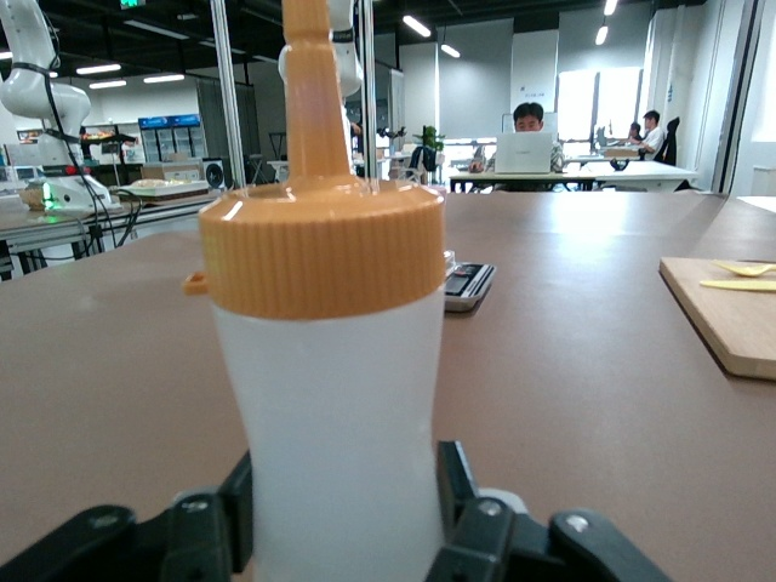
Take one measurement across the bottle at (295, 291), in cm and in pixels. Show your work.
Physical span ≈ 4.4 cm
Opposite edges: (210, 293), (442, 288)
Apparent span = sqrt((442 - 210)^2 + (293 - 288)^2) = 232 px
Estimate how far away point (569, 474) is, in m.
0.245
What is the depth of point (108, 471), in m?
0.256
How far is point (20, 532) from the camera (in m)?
0.216
